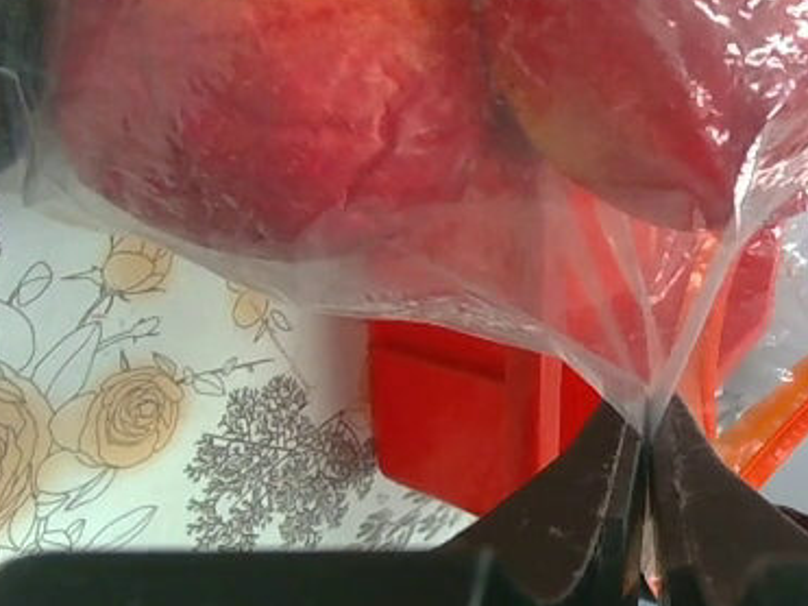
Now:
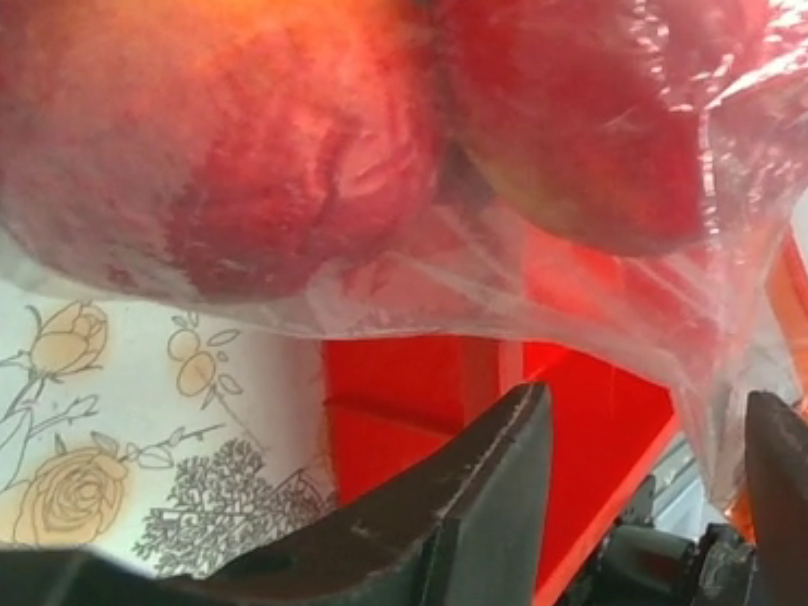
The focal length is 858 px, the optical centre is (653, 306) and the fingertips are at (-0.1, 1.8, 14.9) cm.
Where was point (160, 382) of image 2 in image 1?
[217, 311]
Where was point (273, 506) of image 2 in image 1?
[314, 445]
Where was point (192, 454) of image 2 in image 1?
[243, 385]
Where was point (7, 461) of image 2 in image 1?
[76, 371]
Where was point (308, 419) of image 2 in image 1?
[351, 363]
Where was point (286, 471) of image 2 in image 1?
[328, 412]
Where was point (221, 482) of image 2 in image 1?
[267, 415]
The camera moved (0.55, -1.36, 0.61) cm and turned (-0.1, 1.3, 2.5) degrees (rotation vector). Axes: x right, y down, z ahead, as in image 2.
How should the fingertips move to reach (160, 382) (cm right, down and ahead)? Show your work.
In image 1: (217, 311)
Lens distortion: small
With the camera's turn undone = (217, 311) rotated by (0.1, -1.3, -2.5) degrees = (193, 329)
Disparity in y = 329 - 382 = -53 px
Pixels from centre = 329 - 306 = 23 px
Depth = (focal length * move down - pixels from centre * move ahead) / disparity = (858 * (-1.36) - 23 * 0.61) / (-53) = (-1166.88 - 14.03) / (-53) = -1180.91 / (-53) = 22.3 cm
Right of the camera ≈ -13.0 cm
Down from the camera ≈ 2.0 cm
From the fingertips = (right, down, depth) - fingertips = (-13.0, 2.0, 22.3) - (-0.1, 1.8, 14.9) = (-12.9, 0.2, 7.4) cm
Would closing now pinch that exact spot? no
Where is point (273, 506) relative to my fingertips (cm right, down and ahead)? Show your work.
In image 1: (314, 445)
Lens distortion: small
With the camera's turn undone = (314, 445) rotated by (0.1, -1.3, -2.5) degrees = (298, 460)
Disparity in y = 460 - 506 = -46 px
Pixels from centre = 460 - 306 = 154 px
Depth = (focal length * move down - pixels from centre * move ahead) / disparity = (858 * (-1.36) - 154 * 0.61) / (-46) = (-1166.88 - 93.94) / (-46) = -1260.82 / (-46) = 27.4 cm
Right of the camera ≈ -12.3 cm
Down from the camera ≈ 6.4 cm
From the fingertips = (right, down, depth) - fingertips = (-12.3, 6.4, 27.4) - (-0.1, 1.8, 14.9) = (-12.2, 4.6, 12.5) cm
Would closing now pinch that exact spot? no
